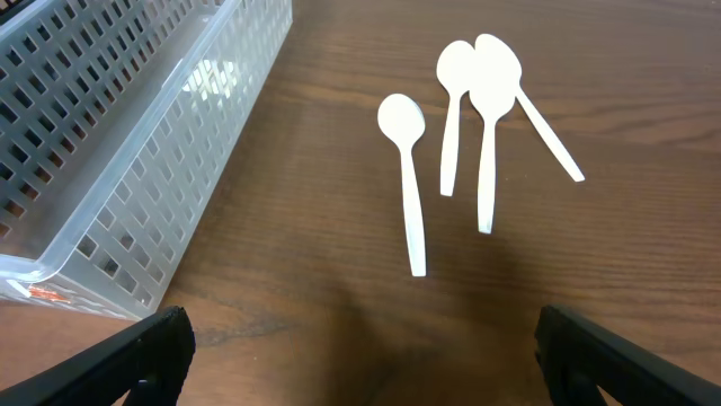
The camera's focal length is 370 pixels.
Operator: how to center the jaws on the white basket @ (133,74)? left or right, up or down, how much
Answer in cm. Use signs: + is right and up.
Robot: -19.1, 4.1
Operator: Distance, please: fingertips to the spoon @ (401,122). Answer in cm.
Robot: 22.7
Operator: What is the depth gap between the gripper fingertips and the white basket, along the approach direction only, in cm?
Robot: 25.1
